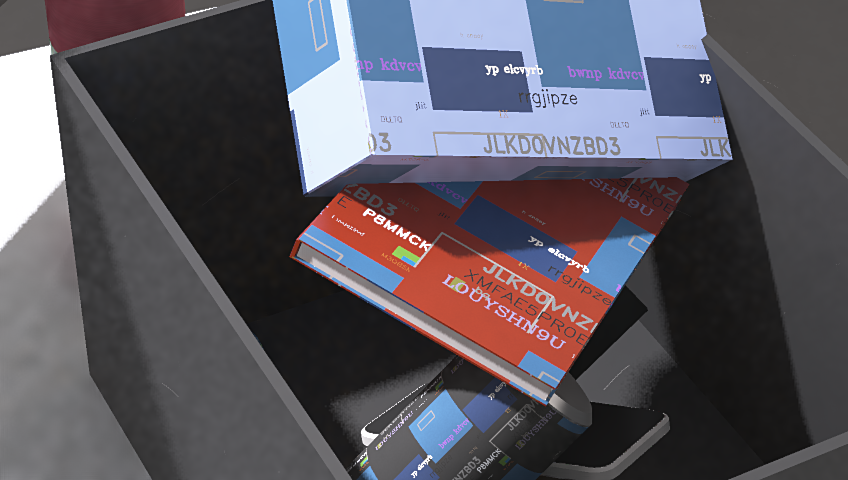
Input: Could you estimate how far the book located at 493,262 is from the camera?
Output: 103.1 cm.
Input: Measure the spot at 532,362 to the book located at 493,262, straight line.
Output: 6.3 cm.
Input: Less than 250 cm from the camera: is that where the spot at 389,318 is? (Y/N)
Output: Y.
Input: Which of these is closer to the viewer: the spot at 727,443 or the spot at 313,476?
Output: The spot at 313,476.
Input: Depth reading at the spot at 532,362?
Output: 98.8 cm.
Input: What's the distance from my viewpoint to the spot at 684,435?
Output: 122.0 cm.
